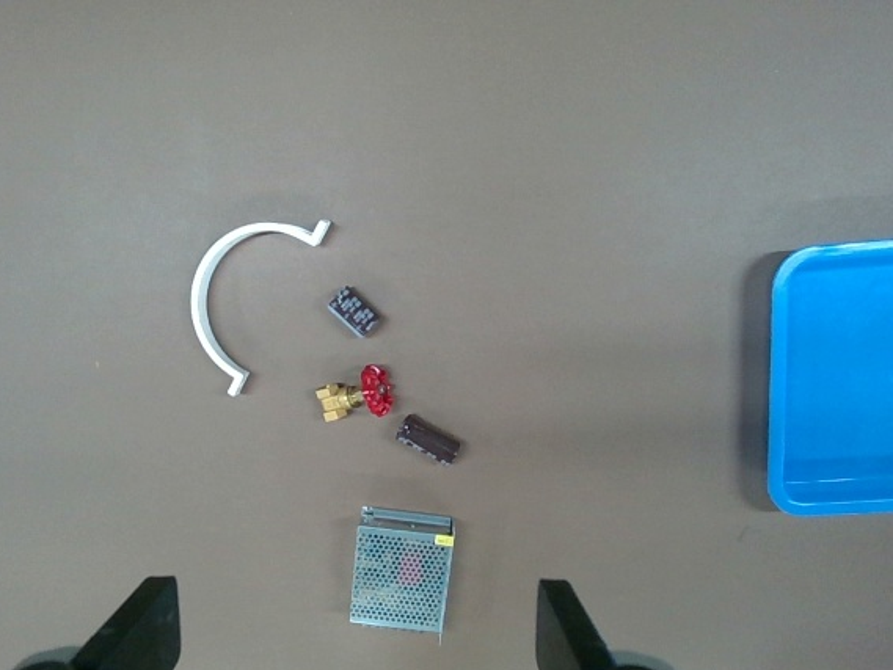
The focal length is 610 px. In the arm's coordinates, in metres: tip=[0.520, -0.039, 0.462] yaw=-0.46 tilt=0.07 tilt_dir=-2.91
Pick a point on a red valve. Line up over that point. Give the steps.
Red valve: at (379, 391)
Spot straight below the gripper: (410, 383)
Gap right in the image ≈ -0.029 m
Gap up in the image ≈ -0.002 m
Image right, in the arm's axes = (cos(yaw), sin(yaw)) = (cos(-0.46), sin(-0.46)) = (0.896, -0.444)
Image up, in the arm's axes = (-sin(yaw), cos(yaw)) = (0.444, 0.896)
Move = gap right × image right + gap up × image up = -0.029 × (0.896, -0.444) + (-0.002) × (0.444, 0.896) = (-0.027, 0.011) m
New position = tip + move = (0.520, -0.039) + (-0.027, 0.011) = (0.493, -0.028) m
Length of the move = √((-0.027)² + 0.011²) = 0.029 m
Lined up to begin with (within 0.02 m)? 0.029 ≥ 0.02, so no
